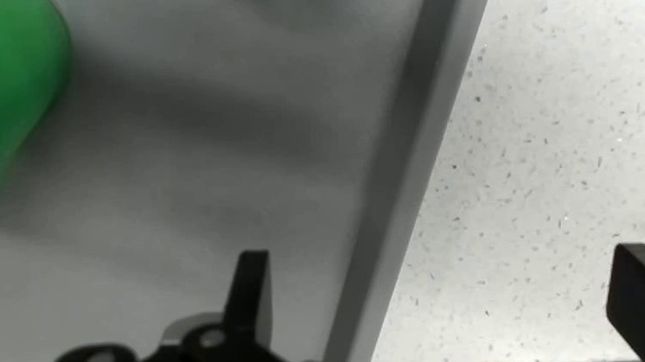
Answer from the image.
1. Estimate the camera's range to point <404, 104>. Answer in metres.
Depth: 0.262 m.
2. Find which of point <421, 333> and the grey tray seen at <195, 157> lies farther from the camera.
Point <421, 333> is further.
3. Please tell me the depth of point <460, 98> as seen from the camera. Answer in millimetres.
Around 268 mm.
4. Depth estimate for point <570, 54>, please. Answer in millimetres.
Roughly 262 mm from the viewpoint.
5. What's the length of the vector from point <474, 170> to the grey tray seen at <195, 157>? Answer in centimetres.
roughly 12.3 cm
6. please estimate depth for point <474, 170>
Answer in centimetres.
I'd estimate 28.3 cm.
